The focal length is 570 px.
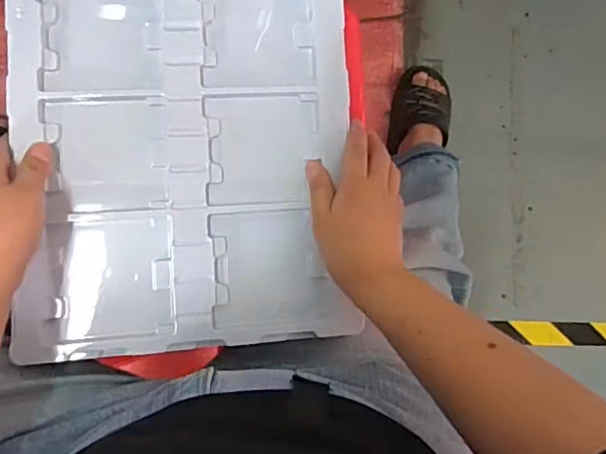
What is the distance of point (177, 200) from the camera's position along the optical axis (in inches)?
18.29

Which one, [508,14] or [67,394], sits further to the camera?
[508,14]

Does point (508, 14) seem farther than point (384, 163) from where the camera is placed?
Yes

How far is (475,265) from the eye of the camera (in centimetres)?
108.2

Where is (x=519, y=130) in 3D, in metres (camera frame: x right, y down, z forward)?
(0.420, -0.188, 1.113)

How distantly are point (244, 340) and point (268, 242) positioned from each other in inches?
3.24

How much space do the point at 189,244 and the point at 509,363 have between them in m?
0.250

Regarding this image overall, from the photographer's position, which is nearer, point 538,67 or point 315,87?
point 315,87

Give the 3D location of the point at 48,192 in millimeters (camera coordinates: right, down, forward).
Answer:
(-202, -28, 447)

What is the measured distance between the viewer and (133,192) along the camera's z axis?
463 millimetres

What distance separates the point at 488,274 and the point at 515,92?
13.93 inches

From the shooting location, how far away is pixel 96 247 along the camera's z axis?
46.0cm

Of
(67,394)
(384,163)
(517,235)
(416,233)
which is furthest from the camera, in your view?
(517,235)

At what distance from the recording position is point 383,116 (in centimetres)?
103.9

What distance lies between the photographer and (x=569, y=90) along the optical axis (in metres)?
1.124

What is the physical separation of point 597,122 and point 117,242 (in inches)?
40.03

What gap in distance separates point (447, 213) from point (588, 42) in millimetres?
614

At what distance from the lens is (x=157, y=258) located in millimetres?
464

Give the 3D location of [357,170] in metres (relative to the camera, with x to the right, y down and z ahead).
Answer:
(0.045, -0.047, 0.470)

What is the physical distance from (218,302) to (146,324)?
0.060m

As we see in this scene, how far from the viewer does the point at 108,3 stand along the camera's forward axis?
17.97 inches

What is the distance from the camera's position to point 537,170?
1127 millimetres

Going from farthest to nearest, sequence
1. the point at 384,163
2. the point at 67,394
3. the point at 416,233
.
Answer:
the point at 416,233
the point at 384,163
the point at 67,394
